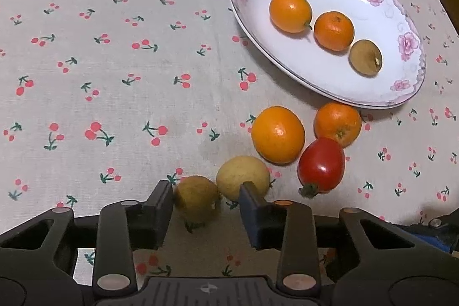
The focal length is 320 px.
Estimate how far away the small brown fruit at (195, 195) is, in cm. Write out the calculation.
Real size ≈ 2.8 cm
Endpoints: (186, 177), (208, 222)
Size in pixels = sqrt((208 - 186)^2 + (222 - 177)^2) = 50 px
Distance from the camera = focal length * real size / size in pixels = 320 * 2.8 / 50 = 17.9 cm
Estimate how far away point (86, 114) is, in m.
0.196
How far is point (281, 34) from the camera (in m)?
0.249
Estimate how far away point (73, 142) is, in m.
0.186
